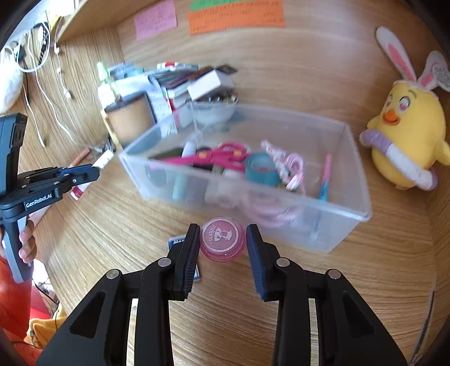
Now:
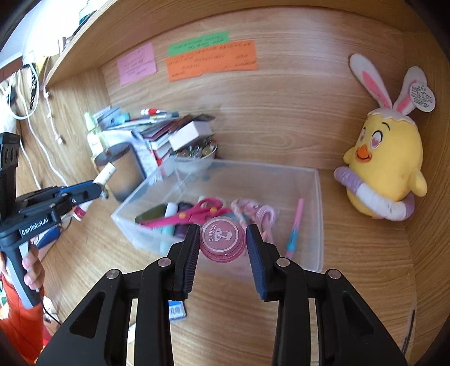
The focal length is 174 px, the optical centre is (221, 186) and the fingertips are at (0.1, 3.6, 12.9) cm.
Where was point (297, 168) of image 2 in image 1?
[327, 120]
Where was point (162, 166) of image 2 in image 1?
[177, 112]
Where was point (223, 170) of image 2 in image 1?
[246, 120]
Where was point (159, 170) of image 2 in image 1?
[173, 117]
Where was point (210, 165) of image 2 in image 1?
[230, 117]
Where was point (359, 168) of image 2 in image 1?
[387, 130]
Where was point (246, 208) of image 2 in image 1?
[273, 155]
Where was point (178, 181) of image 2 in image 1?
[195, 130]
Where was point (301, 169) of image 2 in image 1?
[331, 122]
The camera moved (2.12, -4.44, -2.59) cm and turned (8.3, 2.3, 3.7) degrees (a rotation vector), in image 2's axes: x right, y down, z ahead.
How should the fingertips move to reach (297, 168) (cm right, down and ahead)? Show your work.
Match in image 1: (327, 120)
Lens distortion: too large to triangulate
Estimated depth ≈ 23.6 cm
Right of the camera ≈ 11.1 cm
Down from the camera ≈ -2.6 cm
From the fingertips = (right, down, depth) − fingertips = (11.1, -2.6, 23.6) − (0.1, 3.6, 12.9) = (11.0, -6.2, 10.7) cm
Would the fingertips close on that exact spot? no
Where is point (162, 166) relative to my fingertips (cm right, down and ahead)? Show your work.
Match in image 1: (177, 112)
Lens distortion: too large to triangulate
Estimated depth ≈ 29.2 cm
Right of the camera ≈ -10.5 cm
Down from the camera ≈ -3.5 cm
From the fingertips = (right, down, depth) − fingertips = (-10.5, -3.5, 29.2) − (0.1, 3.6, 12.9) = (-10.6, -7.1, 16.3) cm
Would the fingertips close on that exact spot? no
